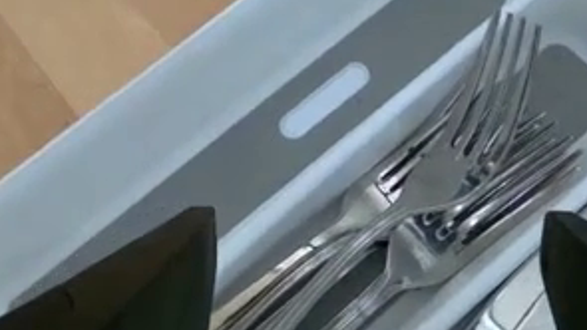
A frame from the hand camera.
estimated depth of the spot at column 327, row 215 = 9 inches.
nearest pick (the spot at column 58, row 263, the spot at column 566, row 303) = The spot at column 566, row 303.
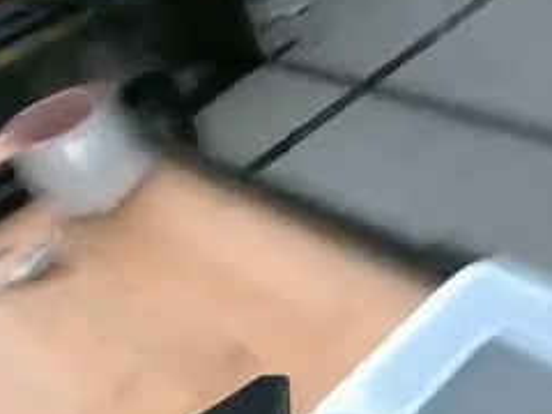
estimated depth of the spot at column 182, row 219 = 27 inches.
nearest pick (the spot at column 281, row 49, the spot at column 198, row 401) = The spot at column 198, row 401.
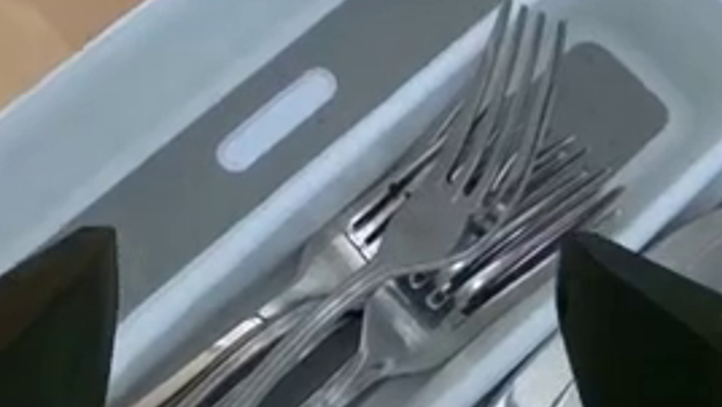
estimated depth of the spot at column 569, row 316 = 4 inches.
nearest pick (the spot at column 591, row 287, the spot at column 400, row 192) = The spot at column 591, row 287.
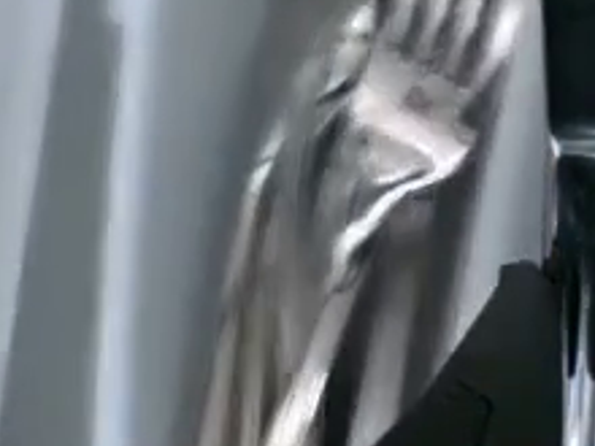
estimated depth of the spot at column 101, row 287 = 7 inches.
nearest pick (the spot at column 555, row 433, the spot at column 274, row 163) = The spot at column 555, row 433.
